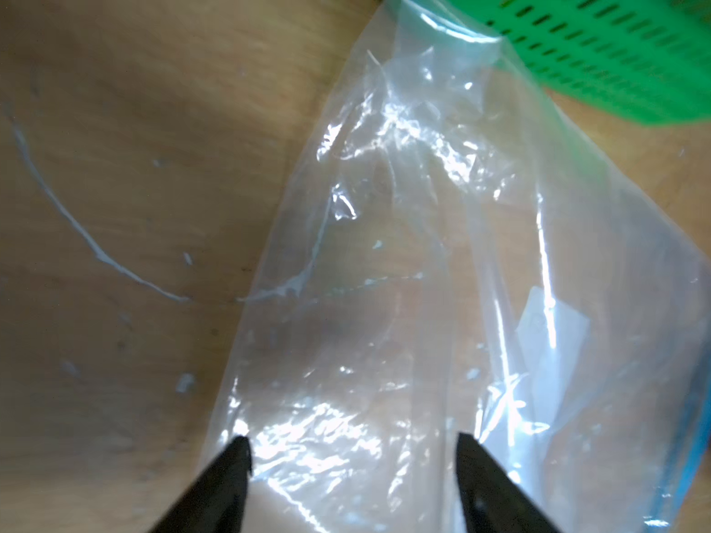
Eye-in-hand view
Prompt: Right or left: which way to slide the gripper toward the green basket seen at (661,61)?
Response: Hmm, right.

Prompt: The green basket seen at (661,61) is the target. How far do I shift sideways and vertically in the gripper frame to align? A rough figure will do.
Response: Move the gripper 5 inches to the right and 4 inches up.

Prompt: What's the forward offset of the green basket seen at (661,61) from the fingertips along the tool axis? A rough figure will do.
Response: 3 inches ahead.

